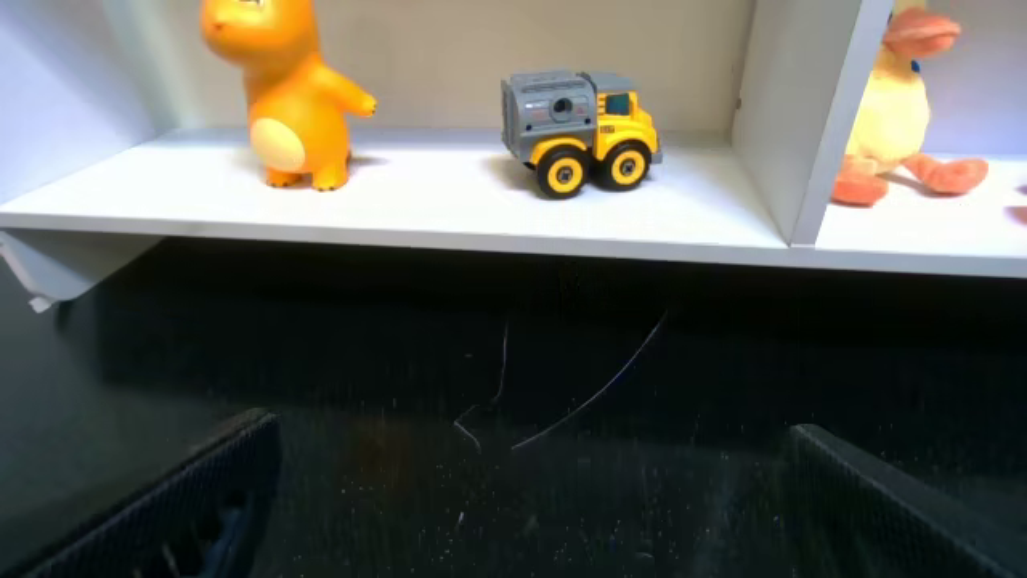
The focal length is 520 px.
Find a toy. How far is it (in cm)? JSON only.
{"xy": [575, 119], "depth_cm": 31.3}
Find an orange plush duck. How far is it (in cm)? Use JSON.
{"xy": [889, 130], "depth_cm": 31.2}
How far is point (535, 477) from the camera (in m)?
0.268
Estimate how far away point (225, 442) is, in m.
0.082
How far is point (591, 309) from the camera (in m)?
0.389
